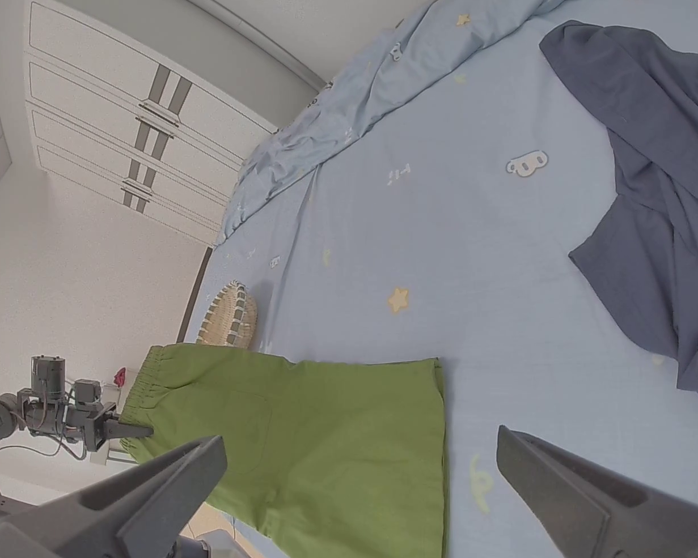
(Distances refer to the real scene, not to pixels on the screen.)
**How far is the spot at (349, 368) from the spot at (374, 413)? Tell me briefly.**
It's about 7.1 cm.

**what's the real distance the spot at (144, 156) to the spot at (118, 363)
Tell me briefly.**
Best guess: 246.3 cm.

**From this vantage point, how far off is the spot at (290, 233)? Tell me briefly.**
Looks like 74.2 cm.

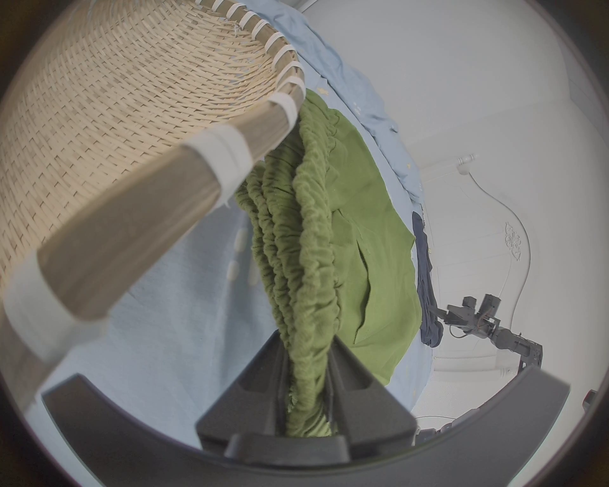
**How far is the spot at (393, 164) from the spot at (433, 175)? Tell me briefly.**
It's about 84.2 cm.

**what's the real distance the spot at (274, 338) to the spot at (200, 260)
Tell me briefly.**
Best guess: 5.7 cm.

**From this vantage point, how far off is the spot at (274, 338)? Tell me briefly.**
Looks like 7.2 cm.

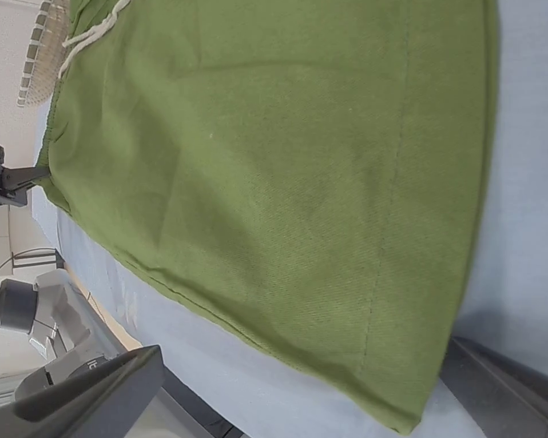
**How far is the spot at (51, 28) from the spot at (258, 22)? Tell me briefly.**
It's about 52.9 cm.

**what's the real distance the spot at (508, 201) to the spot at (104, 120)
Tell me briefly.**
Best guess: 25.3 cm.

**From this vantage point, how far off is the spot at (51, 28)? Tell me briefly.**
Looks like 38.5 cm.

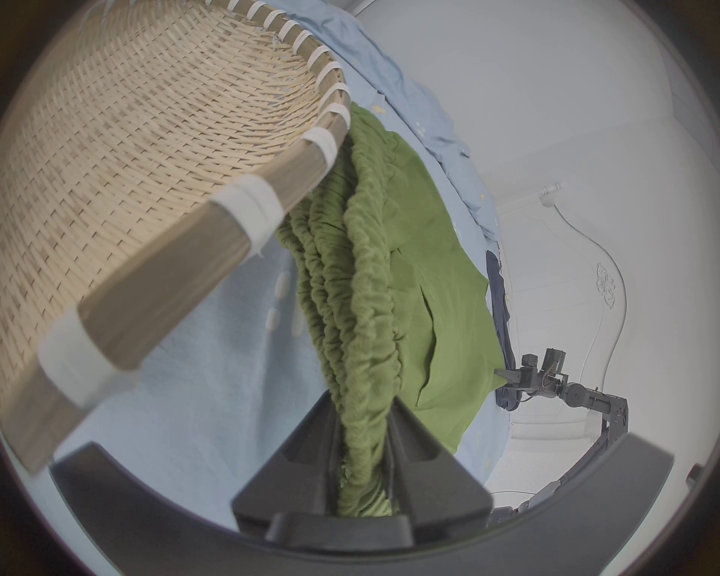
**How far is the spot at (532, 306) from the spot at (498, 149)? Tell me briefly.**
It's about 129.6 cm.

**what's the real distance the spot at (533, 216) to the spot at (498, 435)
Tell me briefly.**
Best guess: 119.4 cm.

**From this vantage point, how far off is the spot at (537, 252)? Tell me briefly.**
Looks like 84.0 cm.

